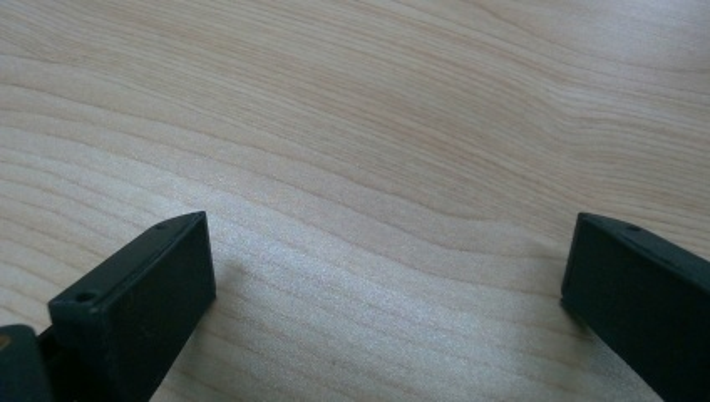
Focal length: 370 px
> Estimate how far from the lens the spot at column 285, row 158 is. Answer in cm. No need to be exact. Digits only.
12
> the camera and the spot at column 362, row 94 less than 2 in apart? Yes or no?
no
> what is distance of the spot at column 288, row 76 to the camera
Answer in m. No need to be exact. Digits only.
0.13
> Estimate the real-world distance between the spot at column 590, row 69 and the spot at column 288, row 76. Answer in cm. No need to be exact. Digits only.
11
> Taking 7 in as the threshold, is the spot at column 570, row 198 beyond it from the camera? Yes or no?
no
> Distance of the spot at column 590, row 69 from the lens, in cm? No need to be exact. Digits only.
14
